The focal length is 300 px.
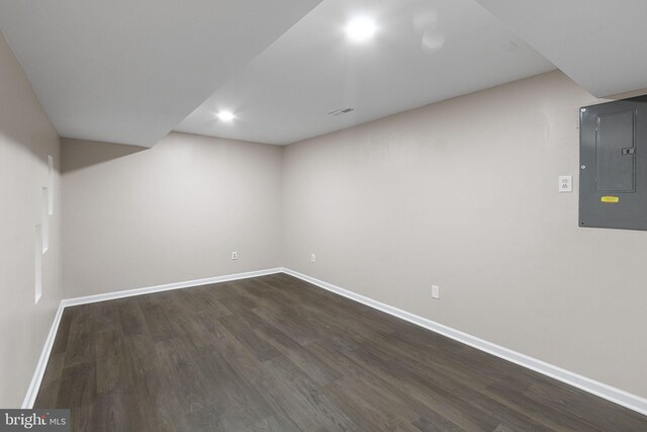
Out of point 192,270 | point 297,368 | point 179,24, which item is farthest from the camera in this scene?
point 192,270

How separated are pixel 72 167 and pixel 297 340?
142 inches

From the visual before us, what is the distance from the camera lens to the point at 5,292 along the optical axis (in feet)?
4.99

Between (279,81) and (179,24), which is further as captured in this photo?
(279,81)

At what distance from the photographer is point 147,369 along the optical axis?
2.43m

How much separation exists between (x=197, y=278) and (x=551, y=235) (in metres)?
4.54

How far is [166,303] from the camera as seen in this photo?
3941 millimetres

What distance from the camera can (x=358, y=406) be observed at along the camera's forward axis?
2.00 m

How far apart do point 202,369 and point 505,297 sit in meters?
2.61

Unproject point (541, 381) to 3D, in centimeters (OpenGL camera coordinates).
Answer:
(163, -124, -225)

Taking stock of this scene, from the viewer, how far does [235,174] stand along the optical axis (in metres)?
5.04

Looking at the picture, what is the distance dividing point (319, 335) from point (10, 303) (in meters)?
2.30

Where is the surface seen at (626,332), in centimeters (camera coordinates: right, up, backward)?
(202, -78, -201)

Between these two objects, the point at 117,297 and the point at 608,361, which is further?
the point at 117,297

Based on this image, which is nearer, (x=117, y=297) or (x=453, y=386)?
(x=453, y=386)

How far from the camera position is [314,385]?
7.27 ft

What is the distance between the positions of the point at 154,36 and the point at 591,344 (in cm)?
336

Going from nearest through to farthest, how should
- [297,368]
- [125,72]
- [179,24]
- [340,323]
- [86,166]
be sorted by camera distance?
[179,24] < [125,72] < [297,368] < [340,323] < [86,166]

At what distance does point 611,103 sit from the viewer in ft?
6.66

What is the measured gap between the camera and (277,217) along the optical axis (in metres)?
5.58

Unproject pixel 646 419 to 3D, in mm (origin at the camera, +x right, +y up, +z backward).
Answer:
(2014, -1267, -1875)

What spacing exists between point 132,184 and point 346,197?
3.00 m

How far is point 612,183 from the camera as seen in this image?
206 centimetres
